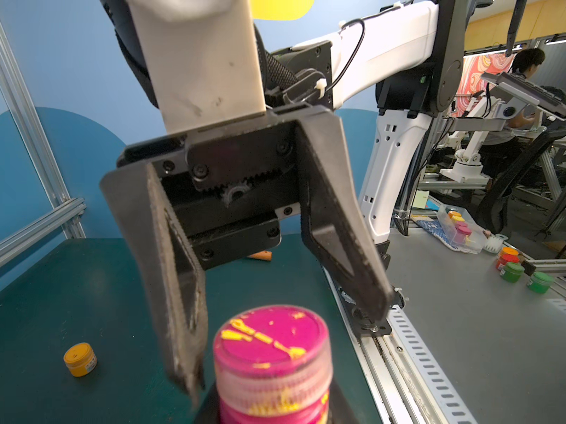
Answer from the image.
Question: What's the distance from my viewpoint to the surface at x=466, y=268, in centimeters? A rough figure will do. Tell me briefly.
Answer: From the lens, the surface at x=466, y=268 is about 63 cm away.

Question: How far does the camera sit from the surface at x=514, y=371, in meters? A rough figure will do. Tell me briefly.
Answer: The surface at x=514, y=371 sits 0.39 m from the camera.

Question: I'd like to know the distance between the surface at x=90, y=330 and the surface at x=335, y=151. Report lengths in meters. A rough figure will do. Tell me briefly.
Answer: Measured point to point, the surface at x=90, y=330 and the surface at x=335, y=151 are 0.51 m apart.

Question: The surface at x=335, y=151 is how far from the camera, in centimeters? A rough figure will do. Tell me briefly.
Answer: The z-distance from the camera to the surface at x=335, y=151 is 11 cm.

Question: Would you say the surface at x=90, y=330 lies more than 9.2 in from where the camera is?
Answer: yes

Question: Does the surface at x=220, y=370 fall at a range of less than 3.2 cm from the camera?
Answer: no

